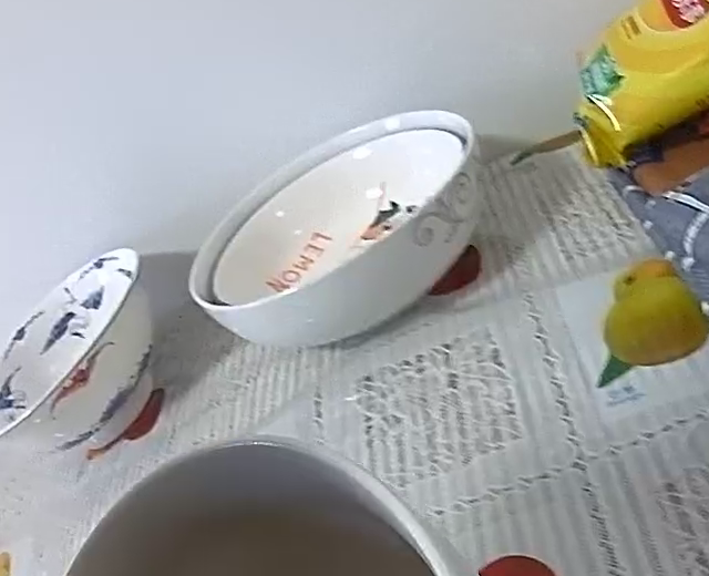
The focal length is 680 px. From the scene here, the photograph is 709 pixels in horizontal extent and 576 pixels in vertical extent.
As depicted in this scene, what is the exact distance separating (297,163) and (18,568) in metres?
0.36

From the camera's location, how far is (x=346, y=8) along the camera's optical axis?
1.526 ft

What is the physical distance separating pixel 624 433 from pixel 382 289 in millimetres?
148

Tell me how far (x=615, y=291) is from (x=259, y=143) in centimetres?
30.4

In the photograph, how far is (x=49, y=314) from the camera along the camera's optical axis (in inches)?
21.61

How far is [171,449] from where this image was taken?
0.42 meters

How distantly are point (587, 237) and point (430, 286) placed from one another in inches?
3.70

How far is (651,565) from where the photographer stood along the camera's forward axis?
0.21m

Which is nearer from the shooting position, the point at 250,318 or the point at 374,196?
the point at 250,318

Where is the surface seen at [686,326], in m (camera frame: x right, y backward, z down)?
(0.151, -0.288, 0.013)

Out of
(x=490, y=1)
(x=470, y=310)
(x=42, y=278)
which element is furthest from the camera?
(x=42, y=278)

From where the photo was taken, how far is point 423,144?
0.45 metres

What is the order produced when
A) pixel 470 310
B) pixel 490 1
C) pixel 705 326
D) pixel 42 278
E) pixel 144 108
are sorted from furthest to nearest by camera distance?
pixel 42 278 > pixel 144 108 > pixel 490 1 > pixel 470 310 > pixel 705 326

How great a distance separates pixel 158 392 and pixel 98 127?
21.2 centimetres

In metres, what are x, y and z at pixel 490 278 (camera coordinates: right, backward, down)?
(0.077, -0.390, -0.006)

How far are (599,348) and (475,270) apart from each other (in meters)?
0.11

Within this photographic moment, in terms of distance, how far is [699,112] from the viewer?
0.36m

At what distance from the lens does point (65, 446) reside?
447 millimetres

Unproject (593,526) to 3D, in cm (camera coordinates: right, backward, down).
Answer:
(8.9, -23.4, 8.9)

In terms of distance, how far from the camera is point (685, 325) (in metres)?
0.29

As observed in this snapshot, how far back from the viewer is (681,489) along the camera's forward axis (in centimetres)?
22.7

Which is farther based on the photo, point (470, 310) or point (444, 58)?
point (444, 58)

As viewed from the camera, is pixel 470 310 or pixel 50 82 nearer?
pixel 470 310
